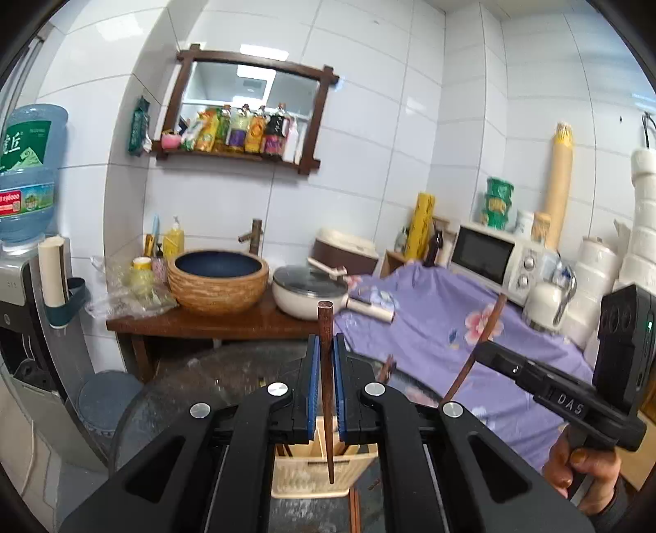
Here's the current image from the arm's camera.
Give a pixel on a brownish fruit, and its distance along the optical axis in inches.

I don't see any brownish fruit in this image.

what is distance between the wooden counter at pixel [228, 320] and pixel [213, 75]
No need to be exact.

Best guess: 42 in.

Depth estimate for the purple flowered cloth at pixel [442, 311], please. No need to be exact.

The camera is 38 in from the purple flowered cloth at pixel [442, 311].

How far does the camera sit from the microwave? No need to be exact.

35 in.

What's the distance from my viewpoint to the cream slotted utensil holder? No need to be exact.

It's 10 in away.

